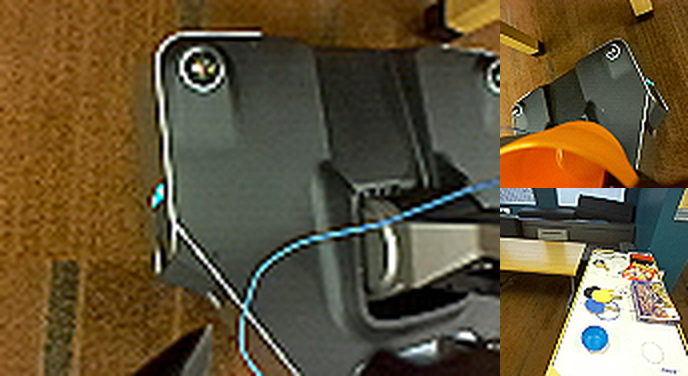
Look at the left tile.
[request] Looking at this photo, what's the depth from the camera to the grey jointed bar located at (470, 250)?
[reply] About 0.348 meters.
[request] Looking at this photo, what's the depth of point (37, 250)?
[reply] About 0.659 meters.
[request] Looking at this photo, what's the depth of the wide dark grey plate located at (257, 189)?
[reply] About 0.468 meters.
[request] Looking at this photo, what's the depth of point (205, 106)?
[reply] About 0.465 meters.
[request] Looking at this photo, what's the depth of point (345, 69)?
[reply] About 0.586 meters.
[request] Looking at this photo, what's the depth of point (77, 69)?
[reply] About 0.681 meters.
